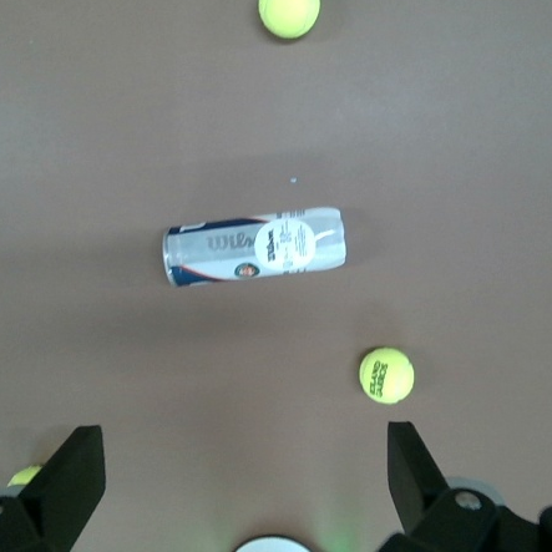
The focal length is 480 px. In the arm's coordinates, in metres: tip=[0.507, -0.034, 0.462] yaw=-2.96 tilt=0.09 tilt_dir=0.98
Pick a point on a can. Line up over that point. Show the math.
Can: at (298, 241)
Spot straight below the gripper: (286, 245)
Gap right in the picture ≈ 0.014 m
Gap up in the picture ≈ 0.005 m
Picture right, in the arm's axes = (cos(yaw), sin(yaw)) = (cos(-2.96), sin(-2.96)) = (-0.984, -0.181)
Picture up, in the arm's axes = (-sin(yaw), cos(yaw)) = (0.181, -0.984)
Move = gap right · picture right + gap up · picture up = 0.014 · (-0.984, -0.181) + 0.005 · (0.181, -0.984) = (-0.013, -0.007) m
Goal = tip + move = (0.507, -0.034) + (-0.013, -0.007) = (0.494, -0.041) m
Length of the move = √((-0.013)² + (-0.007)²) = 0.015 m
Lined up to begin with (within 0.02 m)? 0.015 < 0.02, so yes
